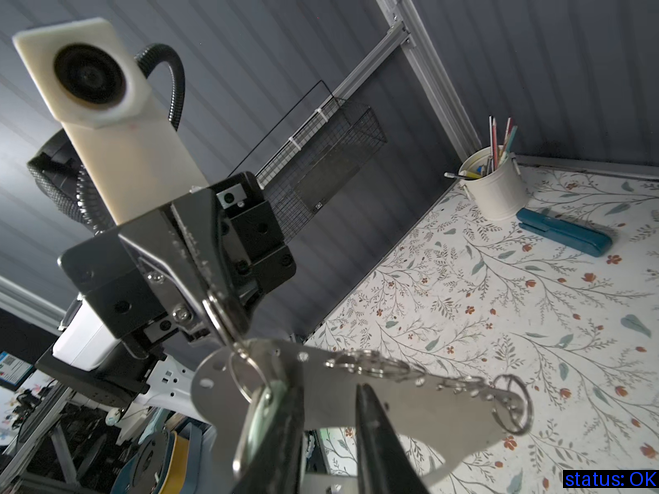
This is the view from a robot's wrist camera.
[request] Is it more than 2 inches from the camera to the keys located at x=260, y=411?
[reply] yes
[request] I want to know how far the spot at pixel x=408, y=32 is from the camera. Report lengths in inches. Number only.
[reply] 25.5
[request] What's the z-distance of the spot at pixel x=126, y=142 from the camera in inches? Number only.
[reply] 5.2
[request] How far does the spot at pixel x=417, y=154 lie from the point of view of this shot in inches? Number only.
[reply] 30.6
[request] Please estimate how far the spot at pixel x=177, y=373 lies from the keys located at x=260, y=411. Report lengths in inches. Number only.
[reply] 17.5
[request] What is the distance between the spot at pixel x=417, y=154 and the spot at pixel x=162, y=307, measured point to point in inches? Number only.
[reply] 30.1
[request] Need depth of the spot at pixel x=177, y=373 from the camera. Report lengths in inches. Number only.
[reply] 17.2
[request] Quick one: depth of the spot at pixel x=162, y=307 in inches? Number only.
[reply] 5.9
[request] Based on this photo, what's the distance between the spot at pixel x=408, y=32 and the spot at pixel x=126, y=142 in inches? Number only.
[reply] 28.8
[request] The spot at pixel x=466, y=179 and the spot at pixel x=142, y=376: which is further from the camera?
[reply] spot at pixel x=466, y=179
